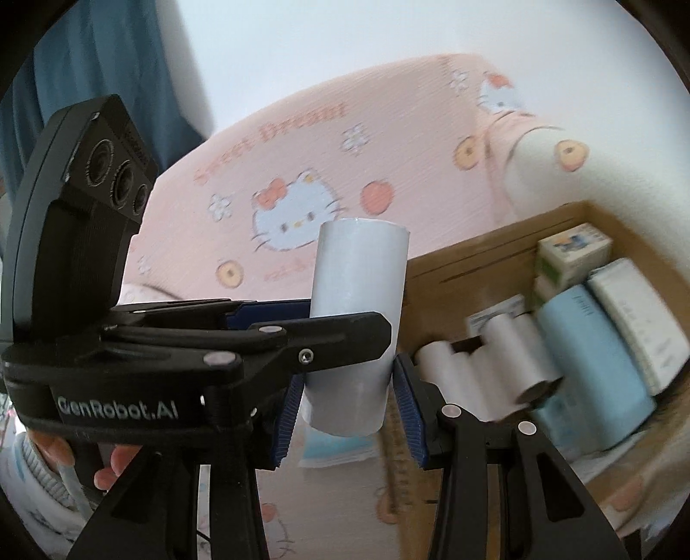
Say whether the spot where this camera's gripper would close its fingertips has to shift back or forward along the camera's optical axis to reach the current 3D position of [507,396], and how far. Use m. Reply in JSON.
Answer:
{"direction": "forward", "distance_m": 0.107}

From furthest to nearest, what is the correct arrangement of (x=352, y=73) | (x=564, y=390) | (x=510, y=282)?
(x=352, y=73)
(x=510, y=282)
(x=564, y=390)

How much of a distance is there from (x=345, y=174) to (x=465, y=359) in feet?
1.305

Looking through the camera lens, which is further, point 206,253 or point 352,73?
point 206,253

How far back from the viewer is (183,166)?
47.4 centimetres

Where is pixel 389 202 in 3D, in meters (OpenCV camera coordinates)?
(0.086, -0.172, 0.513)

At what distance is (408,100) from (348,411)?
21.54 inches

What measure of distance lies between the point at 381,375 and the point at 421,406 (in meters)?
0.032

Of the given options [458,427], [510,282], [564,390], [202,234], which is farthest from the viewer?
[202,234]

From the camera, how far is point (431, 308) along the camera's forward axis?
0.881 ft

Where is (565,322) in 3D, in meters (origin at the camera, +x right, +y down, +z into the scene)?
(0.207, 0.033, 0.188)

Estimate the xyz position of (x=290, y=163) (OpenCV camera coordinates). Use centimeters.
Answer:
(-10.9, -24.6, 48.0)

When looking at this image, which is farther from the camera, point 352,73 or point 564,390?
point 352,73

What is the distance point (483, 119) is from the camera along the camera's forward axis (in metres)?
0.392

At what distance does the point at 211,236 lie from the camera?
53.1 centimetres

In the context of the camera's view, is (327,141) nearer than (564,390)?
No

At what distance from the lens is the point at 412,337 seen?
0.288 m

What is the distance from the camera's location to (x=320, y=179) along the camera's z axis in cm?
49.7

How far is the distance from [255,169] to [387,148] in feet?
0.875

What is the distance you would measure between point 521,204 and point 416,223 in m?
0.216

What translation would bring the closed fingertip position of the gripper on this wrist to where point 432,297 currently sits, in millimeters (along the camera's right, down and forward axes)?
(87, -28, 132)

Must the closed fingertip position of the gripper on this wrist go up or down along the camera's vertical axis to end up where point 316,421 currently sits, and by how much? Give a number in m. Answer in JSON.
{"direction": "down", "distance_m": 0.026}

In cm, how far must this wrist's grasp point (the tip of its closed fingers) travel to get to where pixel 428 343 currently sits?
19.4

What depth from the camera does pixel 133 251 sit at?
55.3cm

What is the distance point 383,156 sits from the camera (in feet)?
1.572

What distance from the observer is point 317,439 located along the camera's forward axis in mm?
334

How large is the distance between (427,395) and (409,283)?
177 millimetres
